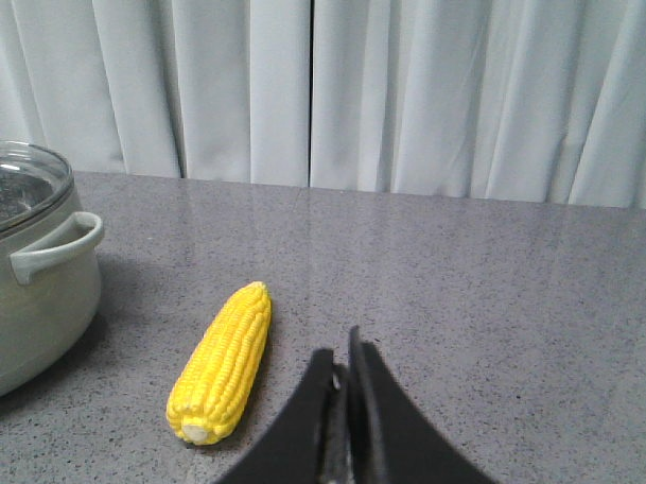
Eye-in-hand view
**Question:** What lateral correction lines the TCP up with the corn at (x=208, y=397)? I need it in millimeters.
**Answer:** 90 mm to the left

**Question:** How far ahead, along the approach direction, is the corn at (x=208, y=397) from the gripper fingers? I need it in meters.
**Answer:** 0.194 m

